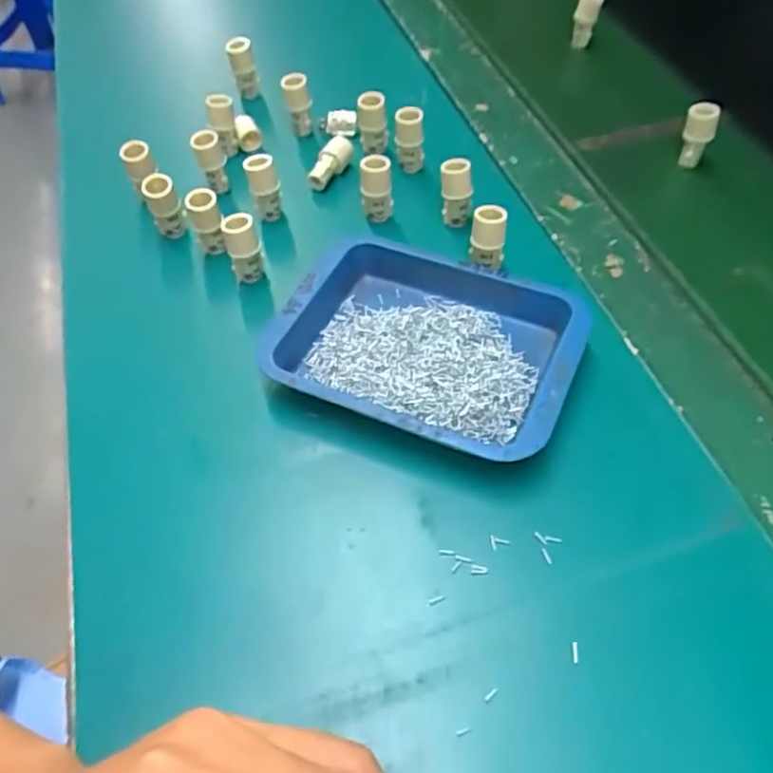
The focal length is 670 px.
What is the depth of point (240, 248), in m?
0.405
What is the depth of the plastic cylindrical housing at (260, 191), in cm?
44.4
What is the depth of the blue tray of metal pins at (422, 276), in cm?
36.4
